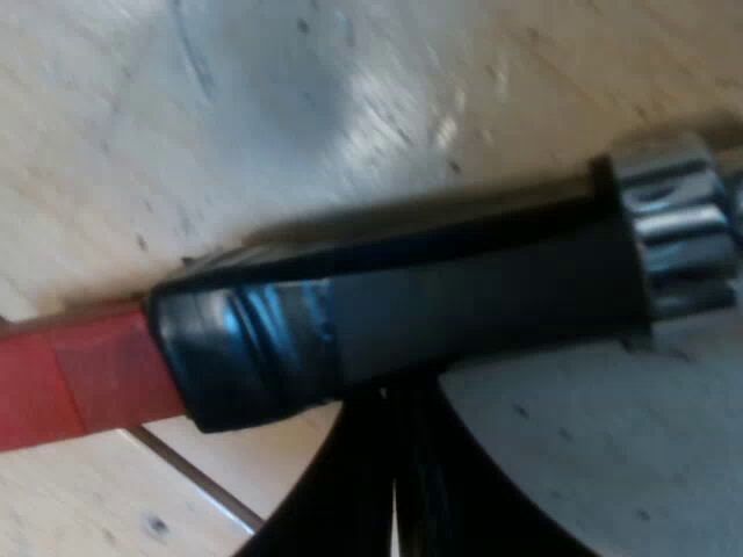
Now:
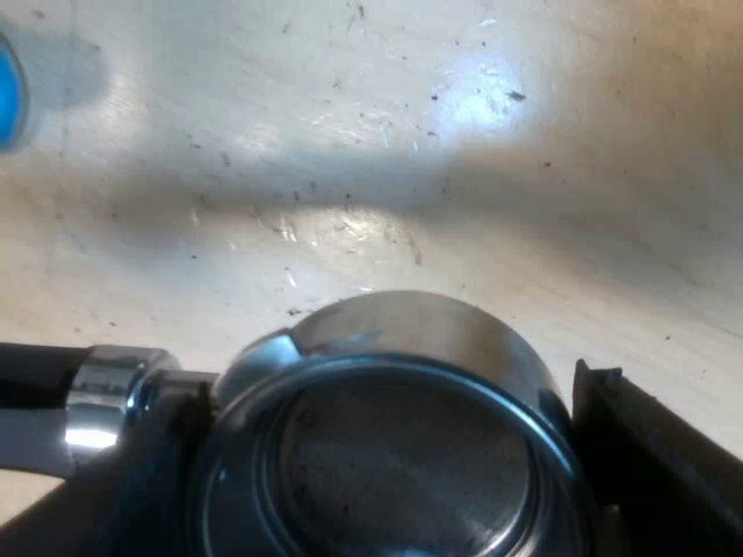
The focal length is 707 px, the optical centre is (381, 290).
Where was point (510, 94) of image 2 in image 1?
out of view
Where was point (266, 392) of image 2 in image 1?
moved
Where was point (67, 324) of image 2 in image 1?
[124, 232]
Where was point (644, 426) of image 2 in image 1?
on the gripper
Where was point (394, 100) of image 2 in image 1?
out of view
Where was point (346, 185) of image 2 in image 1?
out of view
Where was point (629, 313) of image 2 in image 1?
out of view
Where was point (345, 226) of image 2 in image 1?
out of view
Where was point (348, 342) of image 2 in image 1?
moved
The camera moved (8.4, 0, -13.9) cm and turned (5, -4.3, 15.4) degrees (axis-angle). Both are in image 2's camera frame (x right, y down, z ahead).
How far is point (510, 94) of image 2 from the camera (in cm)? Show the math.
Match in image 1: out of view, so can't triangulate
Estimated depth ≈ 20.8 cm
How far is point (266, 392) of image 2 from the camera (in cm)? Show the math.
Match in image 1: it moved, so can't triangulate
Estimated depth ≈ 10.5 cm
